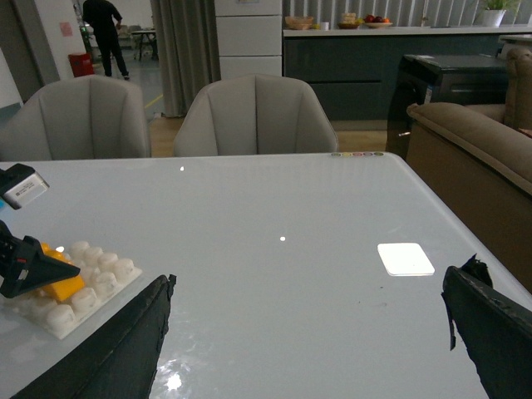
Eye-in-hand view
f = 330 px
side offset the block @ (61,287) ... Left 253 millimeters
TCP vertical move in camera frame for the block @ (61,287) ... Down
the block @ (61,287) depth estimate ... 390 millimeters
